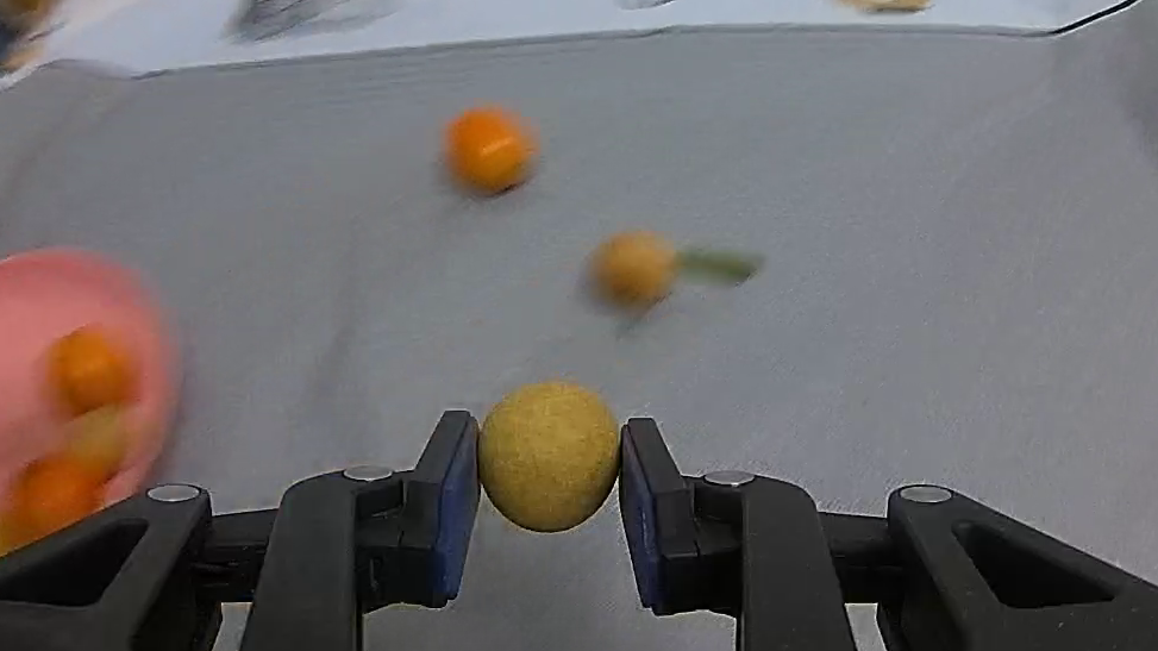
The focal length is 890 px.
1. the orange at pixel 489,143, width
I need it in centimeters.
4
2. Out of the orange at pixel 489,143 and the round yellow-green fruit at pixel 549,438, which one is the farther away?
orange
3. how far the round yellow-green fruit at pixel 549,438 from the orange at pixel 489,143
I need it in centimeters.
27
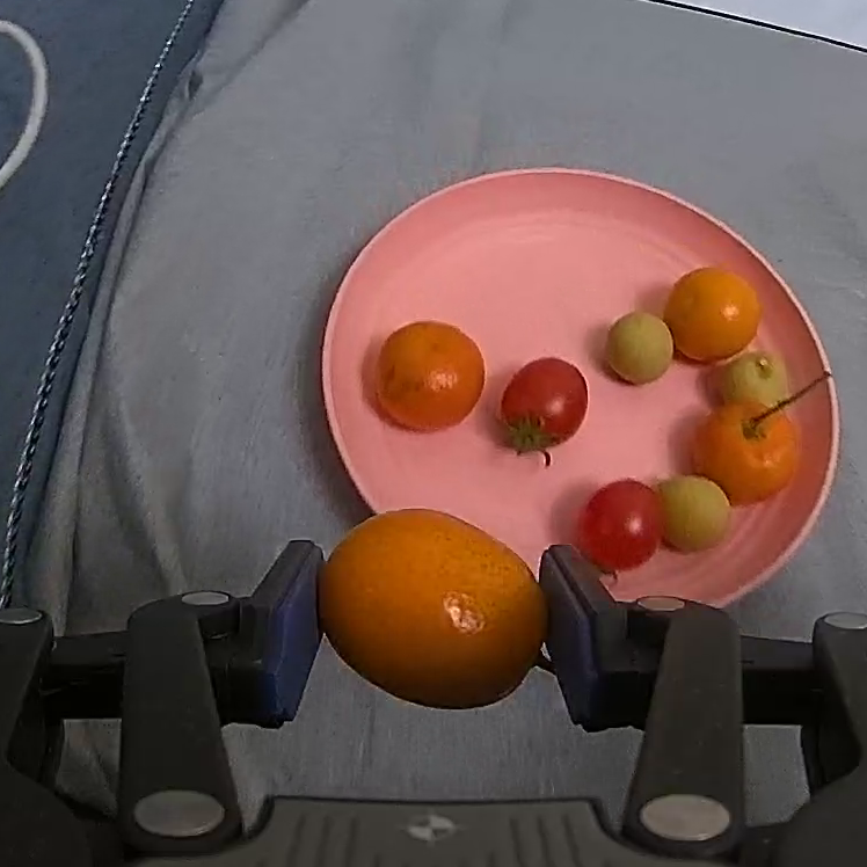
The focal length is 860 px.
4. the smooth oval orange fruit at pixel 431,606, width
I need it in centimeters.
4
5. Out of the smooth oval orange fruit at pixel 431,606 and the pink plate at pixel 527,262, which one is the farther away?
pink plate
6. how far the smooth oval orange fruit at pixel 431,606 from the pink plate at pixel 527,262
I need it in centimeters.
25
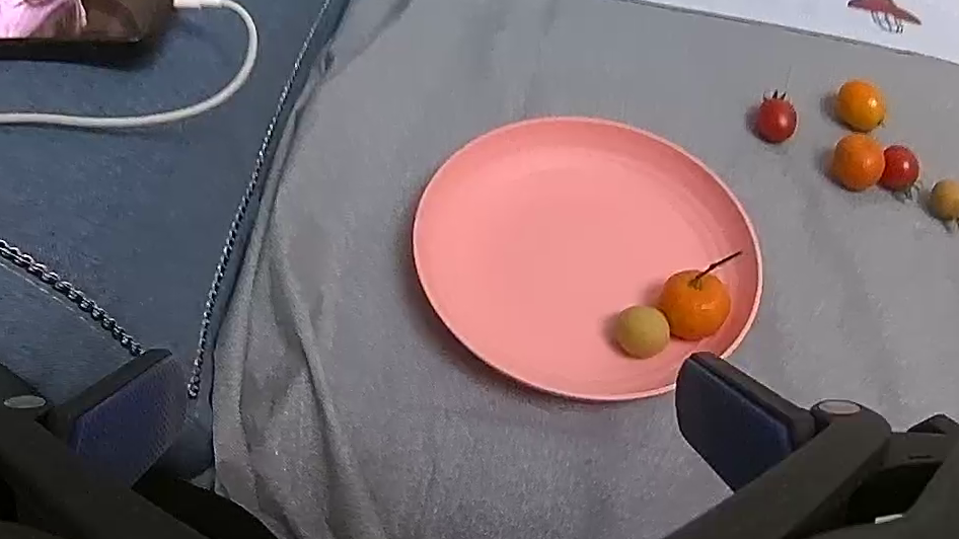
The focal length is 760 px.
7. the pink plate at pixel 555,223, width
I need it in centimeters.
20
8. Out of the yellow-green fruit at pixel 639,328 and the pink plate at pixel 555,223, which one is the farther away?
pink plate
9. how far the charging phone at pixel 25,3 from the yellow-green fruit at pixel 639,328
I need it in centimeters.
35
